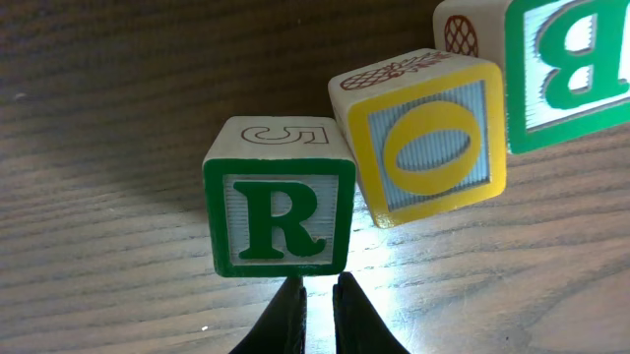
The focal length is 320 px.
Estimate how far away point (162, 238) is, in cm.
10.0
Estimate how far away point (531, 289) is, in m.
0.13
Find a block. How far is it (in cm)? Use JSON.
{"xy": [279, 161], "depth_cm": 6.0}
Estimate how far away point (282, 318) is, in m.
0.07
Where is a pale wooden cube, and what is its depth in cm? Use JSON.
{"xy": [556, 40], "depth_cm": 5.6}
